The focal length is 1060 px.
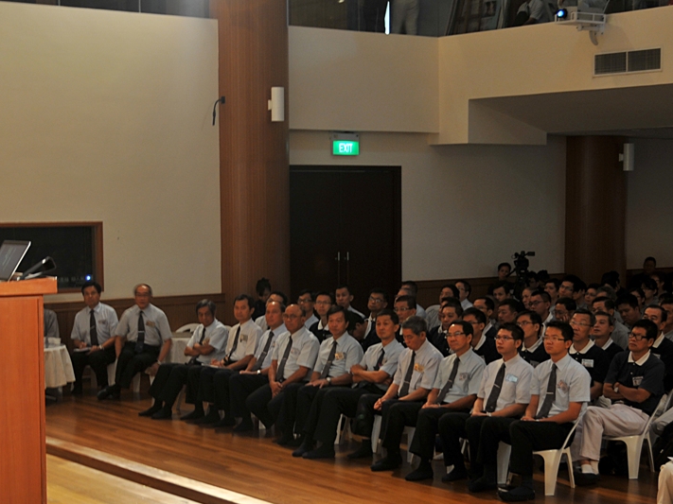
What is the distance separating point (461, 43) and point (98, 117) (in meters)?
4.01

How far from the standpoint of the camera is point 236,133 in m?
10.6

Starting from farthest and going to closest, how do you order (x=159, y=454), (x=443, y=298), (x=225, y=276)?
(x=225, y=276), (x=443, y=298), (x=159, y=454)

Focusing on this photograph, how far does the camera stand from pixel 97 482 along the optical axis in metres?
5.83

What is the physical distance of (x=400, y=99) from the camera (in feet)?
38.7

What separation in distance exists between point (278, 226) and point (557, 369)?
5.16 m

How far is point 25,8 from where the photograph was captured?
385 inches

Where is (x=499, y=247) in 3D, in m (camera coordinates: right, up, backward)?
(2.02, 0.06, -13.07)

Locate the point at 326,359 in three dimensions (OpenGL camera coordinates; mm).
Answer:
(-71, -747, -7324)

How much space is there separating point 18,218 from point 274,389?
3594 millimetres

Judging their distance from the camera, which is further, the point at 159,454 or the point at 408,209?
the point at 408,209

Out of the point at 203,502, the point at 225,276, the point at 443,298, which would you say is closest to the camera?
the point at 203,502

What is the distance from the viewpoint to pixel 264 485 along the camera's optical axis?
6.11m

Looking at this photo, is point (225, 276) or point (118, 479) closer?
point (118, 479)

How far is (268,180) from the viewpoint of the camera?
10633 millimetres

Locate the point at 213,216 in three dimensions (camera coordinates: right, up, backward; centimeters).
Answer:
(-125, 36, -1087)

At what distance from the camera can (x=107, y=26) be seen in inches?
402

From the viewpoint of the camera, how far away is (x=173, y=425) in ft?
26.5

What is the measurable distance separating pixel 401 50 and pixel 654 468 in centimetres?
655

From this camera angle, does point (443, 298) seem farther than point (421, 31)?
No

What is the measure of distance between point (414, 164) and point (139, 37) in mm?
3517

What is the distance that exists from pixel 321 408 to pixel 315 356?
23.3 inches

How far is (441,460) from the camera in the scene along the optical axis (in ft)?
22.1
